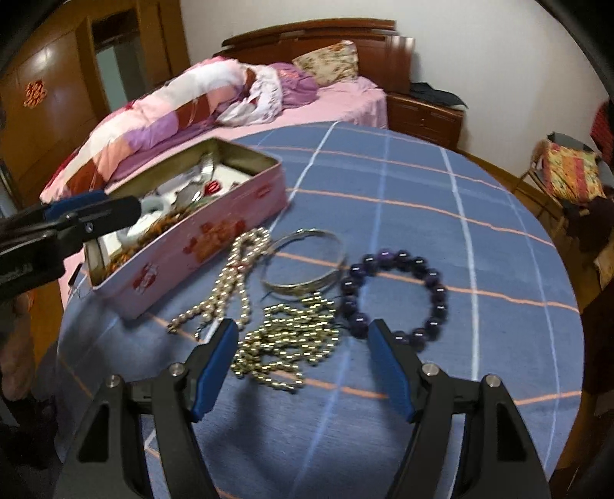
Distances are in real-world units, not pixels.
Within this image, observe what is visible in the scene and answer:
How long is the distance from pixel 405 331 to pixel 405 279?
4.3 cm

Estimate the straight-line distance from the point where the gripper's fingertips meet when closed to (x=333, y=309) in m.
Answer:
0.03

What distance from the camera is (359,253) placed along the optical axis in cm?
18.5

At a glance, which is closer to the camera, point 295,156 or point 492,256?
point 492,256

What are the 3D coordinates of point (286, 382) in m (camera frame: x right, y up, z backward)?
(-0.007, -0.071, -0.127)

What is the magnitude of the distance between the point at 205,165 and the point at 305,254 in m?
0.20

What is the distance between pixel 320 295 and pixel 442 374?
0.10 meters

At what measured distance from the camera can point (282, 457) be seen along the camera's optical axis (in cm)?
9.7

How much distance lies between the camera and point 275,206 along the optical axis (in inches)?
8.70

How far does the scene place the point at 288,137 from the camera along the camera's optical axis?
1.061ft

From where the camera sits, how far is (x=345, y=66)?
45.20 inches

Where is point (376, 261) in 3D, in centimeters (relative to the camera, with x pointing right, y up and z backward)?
(5.7, 0.1, -16.8)

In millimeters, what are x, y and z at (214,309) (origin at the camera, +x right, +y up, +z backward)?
(-62, -34, -161)

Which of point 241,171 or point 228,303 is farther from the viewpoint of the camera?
point 241,171

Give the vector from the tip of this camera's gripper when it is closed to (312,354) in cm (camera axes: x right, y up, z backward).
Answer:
(0.7, -1.9, -0.6)

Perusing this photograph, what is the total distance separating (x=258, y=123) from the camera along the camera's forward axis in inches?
32.77

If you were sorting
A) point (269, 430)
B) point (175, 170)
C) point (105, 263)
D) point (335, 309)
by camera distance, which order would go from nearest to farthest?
point (269, 430), point (335, 309), point (105, 263), point (175, 170)

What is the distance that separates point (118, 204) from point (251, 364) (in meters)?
0.12

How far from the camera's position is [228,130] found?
2.690 feet

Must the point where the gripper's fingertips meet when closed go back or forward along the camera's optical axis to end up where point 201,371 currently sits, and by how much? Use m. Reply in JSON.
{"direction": "back", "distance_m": 0.056}

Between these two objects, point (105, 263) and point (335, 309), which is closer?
point (335, 309)

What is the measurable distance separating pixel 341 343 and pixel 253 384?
0.198ft

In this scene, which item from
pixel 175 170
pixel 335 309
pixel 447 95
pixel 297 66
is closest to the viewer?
pixel 335 309

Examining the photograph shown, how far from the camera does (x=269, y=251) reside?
19.4cm

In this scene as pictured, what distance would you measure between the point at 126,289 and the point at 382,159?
31.1 centimetres

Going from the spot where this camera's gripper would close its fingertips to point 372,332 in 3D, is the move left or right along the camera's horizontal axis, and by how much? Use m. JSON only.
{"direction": "right", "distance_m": 0.035}

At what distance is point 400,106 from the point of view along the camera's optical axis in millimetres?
1197
